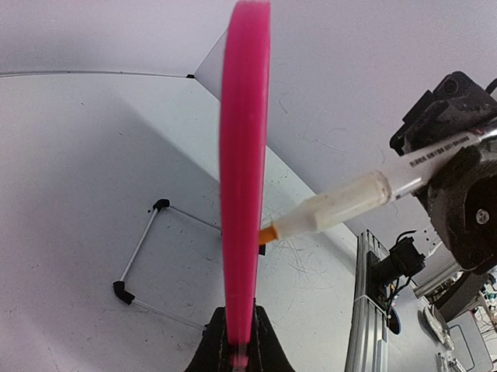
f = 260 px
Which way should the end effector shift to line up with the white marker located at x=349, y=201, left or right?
right
